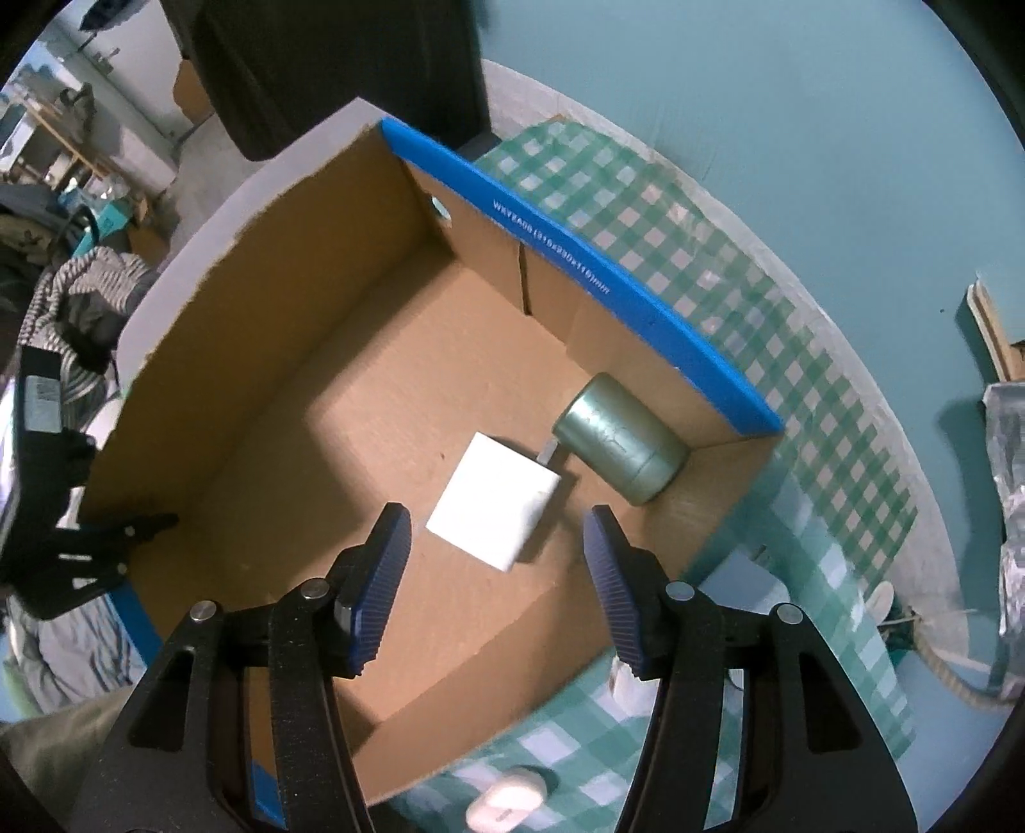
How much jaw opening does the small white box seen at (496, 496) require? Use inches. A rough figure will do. Around 2 inches
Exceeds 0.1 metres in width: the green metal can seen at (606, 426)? No
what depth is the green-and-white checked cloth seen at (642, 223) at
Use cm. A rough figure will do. Around 62 centimetres
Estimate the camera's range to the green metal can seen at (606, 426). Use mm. Around 187 millimetres
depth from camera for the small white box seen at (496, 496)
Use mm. Around 201 millimetres
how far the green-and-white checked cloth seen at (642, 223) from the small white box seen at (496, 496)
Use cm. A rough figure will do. Around 63 centimetres
